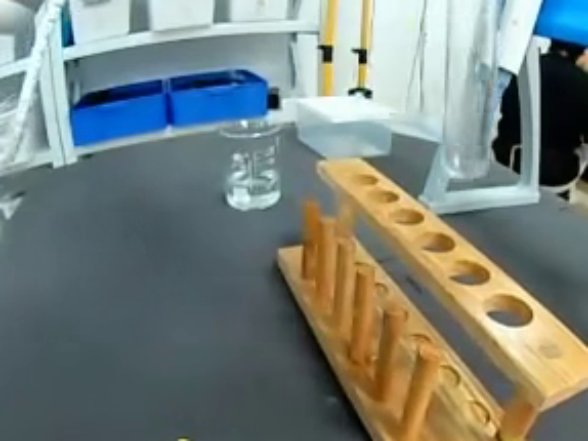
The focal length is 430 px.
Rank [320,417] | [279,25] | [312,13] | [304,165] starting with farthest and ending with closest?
[312,13] → [279,25] → [304,165] → [320,417]

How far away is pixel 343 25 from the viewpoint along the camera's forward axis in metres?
2.265

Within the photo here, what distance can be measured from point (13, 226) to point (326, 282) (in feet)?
1.388

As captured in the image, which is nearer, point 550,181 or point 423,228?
point 423,228

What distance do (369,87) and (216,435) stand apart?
8.273 feet

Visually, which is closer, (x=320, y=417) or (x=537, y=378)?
(x=537, y=378)

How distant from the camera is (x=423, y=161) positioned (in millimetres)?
594

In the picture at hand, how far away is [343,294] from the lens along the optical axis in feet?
0.822

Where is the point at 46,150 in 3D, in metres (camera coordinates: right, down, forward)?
(-1.080, -0.343, 1.653)

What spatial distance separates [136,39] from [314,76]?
1.057 metres

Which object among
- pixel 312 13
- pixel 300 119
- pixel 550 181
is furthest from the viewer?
pixel 312 13

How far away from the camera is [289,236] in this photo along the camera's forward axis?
399mm

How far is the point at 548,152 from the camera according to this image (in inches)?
58.73

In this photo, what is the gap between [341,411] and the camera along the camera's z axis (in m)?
0.219

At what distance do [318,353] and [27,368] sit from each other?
208mm

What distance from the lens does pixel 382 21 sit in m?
2.333

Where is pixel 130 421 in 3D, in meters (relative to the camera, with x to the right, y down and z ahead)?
(-0.097, 0.108, 0.214)

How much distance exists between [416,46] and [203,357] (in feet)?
8.587

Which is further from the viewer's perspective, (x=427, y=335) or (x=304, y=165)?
(x=304, y=165)

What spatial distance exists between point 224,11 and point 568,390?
1.889 metres

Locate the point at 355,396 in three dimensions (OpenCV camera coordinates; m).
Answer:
(0.032, 0.094, 0.216)

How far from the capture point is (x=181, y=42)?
2125 mm

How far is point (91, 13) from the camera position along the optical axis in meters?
1.504
